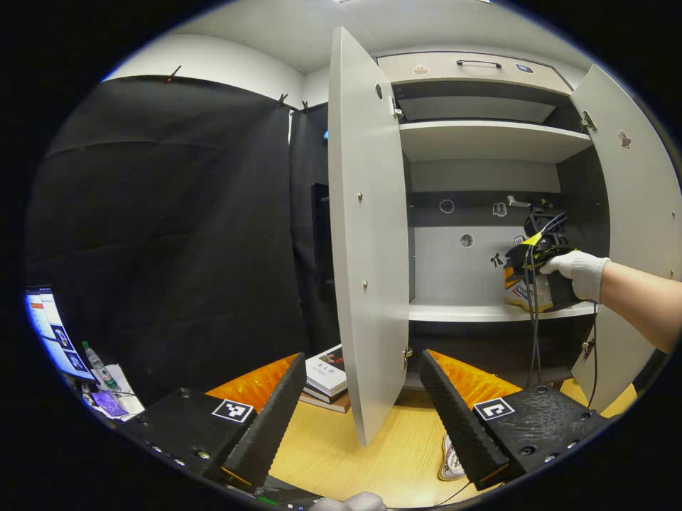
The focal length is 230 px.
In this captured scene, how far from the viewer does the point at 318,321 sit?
1.063 meters

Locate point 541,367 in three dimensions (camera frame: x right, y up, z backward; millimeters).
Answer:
(479, -320, -322)

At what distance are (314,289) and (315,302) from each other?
0.235 feet

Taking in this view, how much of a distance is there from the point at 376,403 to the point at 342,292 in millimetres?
212

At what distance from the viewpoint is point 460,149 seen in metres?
0.464

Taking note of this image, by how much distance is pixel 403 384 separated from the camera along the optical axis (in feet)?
1.369

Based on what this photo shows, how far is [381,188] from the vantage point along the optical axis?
26.2cm

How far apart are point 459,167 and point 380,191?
453 millimetres

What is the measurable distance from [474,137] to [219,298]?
3.261ft

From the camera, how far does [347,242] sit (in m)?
0.179

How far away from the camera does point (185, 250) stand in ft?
2.262

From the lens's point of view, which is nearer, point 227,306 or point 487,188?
point 487,188

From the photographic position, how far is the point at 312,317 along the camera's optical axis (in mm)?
1070

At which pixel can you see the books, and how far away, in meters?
(327,377), 0.538 meters

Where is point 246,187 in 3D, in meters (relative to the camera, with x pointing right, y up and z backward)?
(-0.394, 0.313, -0.843)

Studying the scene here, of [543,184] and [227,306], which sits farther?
[227,306]

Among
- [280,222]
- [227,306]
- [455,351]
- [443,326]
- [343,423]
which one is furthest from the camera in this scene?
[280,222]

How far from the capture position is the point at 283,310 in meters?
0.968

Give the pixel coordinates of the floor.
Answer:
(356, 454)

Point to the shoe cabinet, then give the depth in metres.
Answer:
(484,142), 0.392 metres
